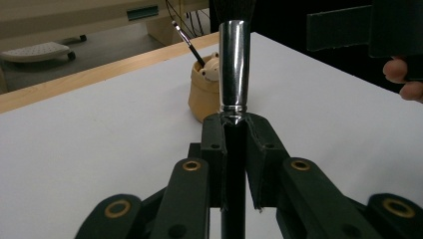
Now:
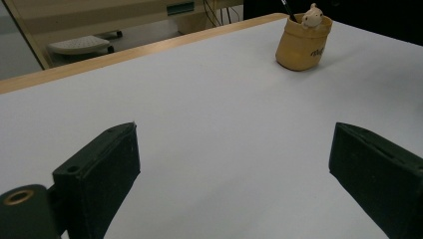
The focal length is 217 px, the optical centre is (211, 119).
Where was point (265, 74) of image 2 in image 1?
[170, 132]
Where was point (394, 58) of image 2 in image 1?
[333, 100]
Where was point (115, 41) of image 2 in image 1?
[77, 46]
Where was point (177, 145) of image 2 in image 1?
out of view
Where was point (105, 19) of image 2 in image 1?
[54, 26]
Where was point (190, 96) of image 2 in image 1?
[56, 176]
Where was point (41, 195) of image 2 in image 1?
on the gripper
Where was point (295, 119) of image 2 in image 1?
hidden
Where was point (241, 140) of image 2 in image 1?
out of view
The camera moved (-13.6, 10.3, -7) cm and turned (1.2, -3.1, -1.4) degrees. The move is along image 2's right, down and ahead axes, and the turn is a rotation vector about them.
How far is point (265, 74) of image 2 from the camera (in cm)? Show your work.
Match in image 1: (170, 132)
Lens distortion: small
Corrected for the turn = (170, 132) rotated by (-1.2, 3.1, 1.4) degrees = (182, 136)
Parallax in x = 182 - 265 = -83 px
Pixels from centre = 182 - 211 = -29 px
Depth = (focal length · move right - pixels from centre · move ahead) / parallax = (217 · (-13.6) - (-29) · (-7)) / (-83) = (-2951.2 - 203) / (-83) = -3154.2 / (-83) = 38.0 cm
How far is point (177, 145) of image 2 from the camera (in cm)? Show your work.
Match in image 1: out of view, so can't triangulate
Depth by eye ≈ 25.2 cm
